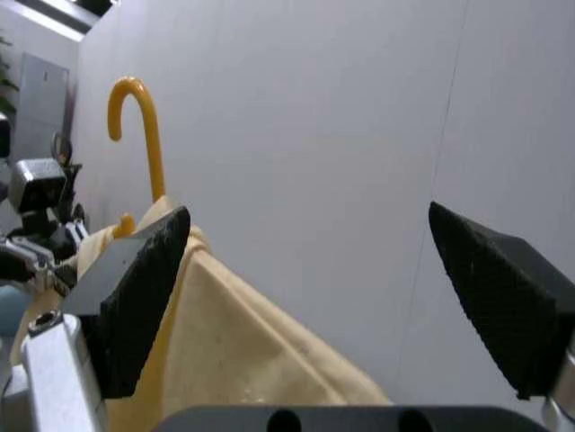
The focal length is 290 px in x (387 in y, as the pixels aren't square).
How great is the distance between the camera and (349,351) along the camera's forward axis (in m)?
0.717

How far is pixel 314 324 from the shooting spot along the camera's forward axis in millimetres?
783

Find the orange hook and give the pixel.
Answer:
(153, 144)

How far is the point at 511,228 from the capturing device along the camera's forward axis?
1.665ft
